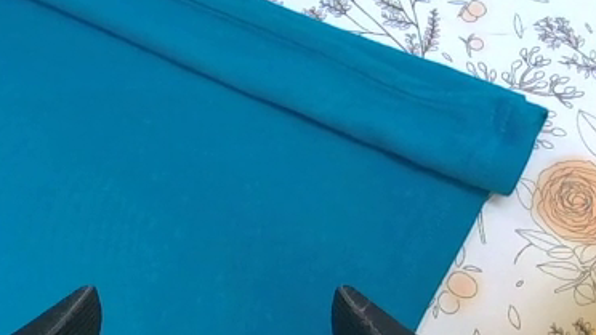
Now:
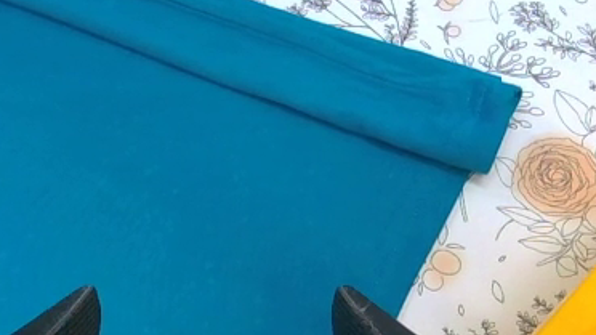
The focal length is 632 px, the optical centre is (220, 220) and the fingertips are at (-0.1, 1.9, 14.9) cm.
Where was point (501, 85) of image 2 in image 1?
[526, 105]
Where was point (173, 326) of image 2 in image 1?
out of view
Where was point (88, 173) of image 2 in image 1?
[92, 176]
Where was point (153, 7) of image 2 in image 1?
[165, 3]
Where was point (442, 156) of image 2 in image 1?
[463, 175]
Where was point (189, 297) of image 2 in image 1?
[196, 310]
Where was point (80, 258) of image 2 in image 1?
[81, 265]
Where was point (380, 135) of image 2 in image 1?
[399, 150]
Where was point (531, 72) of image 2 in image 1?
[554, 91]
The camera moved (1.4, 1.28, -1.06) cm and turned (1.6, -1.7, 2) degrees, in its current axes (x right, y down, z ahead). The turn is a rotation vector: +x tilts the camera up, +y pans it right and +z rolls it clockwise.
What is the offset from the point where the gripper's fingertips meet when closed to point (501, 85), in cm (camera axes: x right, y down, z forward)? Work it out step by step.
Match in image 1: (526, 105)
Lens distortion: small
Corrected for the turn = (526, 105) rotated by (-1.6, 1.7, -2) degrees = (544, 111)
Parallax in x = 544 − 501 = 43 px
Pixels from centre = 544 − 220 = 324 px
Depth = (focal length × move right − pixels from centre × move ahead) / parallax = (632 × 1.4 − 324 × (-1.06)) / 43 = (884.8 − (-343.44)) / 43 = 1228.24 / 43 = 28.6 cm
Right of the camera ≈ 12.9 cm
Down from the camera ≈ -6.2 cm
From the fingertips = (right, down, depth) − fingertips = (12.9, -6.2, 28.6) − (-0.1, 1.9, 14.9) = (13.0, -8.1, 13.7) cm
Would the fingertips close on that exact spot? no
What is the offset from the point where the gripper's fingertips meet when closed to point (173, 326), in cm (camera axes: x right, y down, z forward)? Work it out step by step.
Match in image 1: out of view, so can't triangulate
Depth ≈ 28.2 cm
Right of the camera = (x − centre x) × depth / focal length = (173 − 220) × 28.2 / 632 = -2.1 cm
Down from the camera = (y − centre y) × depth / focal length = (326 − 220) × 28.2 / 632 = 4.7 cm
From the fingertips = (right, down, depth) − fingertips = (-2.1, 4.7, 28.2) − (-0.1, 1.9, 14.9) = (-2.0, 2.8, 13.3) cm
Would the fingertips close on that exact spot? no
